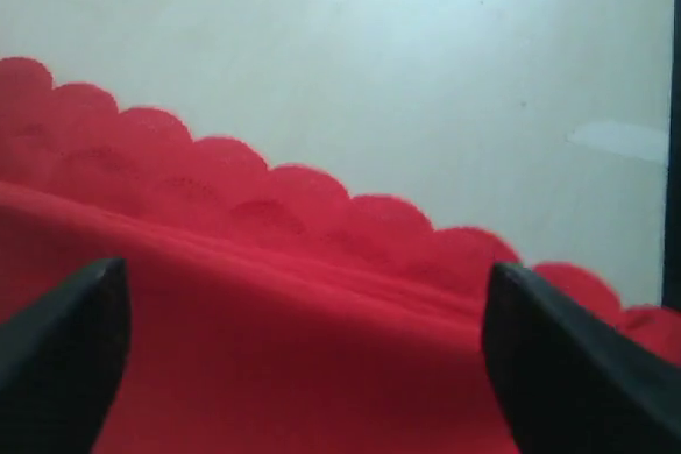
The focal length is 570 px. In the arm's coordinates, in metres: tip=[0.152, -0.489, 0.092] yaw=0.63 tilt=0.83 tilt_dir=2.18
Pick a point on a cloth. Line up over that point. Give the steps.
Cloth: at (285, 362)
Spot straight below the gripper: (303, 363)
Error right in the picture ≈ -0.006 m
Error up in the picture ≈ 0.000 m
Picture right, in the arm's axes = (cos(yaw), sin(yaw)) = (cos(0.63), sin(0.63)) = (0.808, 0.589)
Picture up, in the arm's axes = (-sin(yaw), cos(yaw)) = (-0.589, 0.808)
Move = error right × picture right + error up × picture up = -0.006 × (0.808, 0.589) + 0.000 × (-0.589, 0.808) = (-0.005, -0.004) m
New position = tip + move = (0.152, -0.489) + (-0.005, -0.004) = (0.147, -0.493) m
Length of the move = √((-0.005)² + (-0.004)²) = 0.006 m
Lined up to begin with (within 0.02 m)? 0.006 < 0.02, so yes
